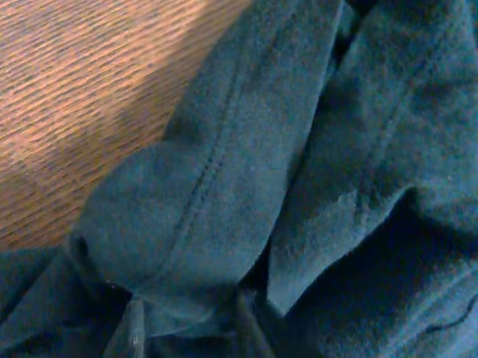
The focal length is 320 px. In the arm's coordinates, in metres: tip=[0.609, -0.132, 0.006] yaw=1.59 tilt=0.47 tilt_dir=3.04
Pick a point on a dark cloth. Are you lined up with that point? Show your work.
Dark cloth: at (201, 199)
Where the gripper would land: (189, 293)
Gap right in the image ≈ 0.002 m
Gap up in the image ≈ 0.029 m
Image right, in the arm's axes = (cos(yaw), sin(yaw)) = (cos(1.59), sin(1.59)) = (-0.019, 1.000)
Image up, in the arm's axes = (-sin(yaw), cos(yaw)) = (-1.000, -0.019)
Move = gap right × image right + gap up × image up = 0.002 × (-0.019, 1.000) + 0.029 × (-1.000, -0.019) = (-0.029, 0.001) m
Target = tip + move = (0.609, -0.132) + (-0.029, 0.001) = (0.580, -0.131) m
Length of the move = √((-0.029)² + 0.001²) = 0.029 m
Lined up (within 0.02 m)? 0.029 ≥ 0.02, so no
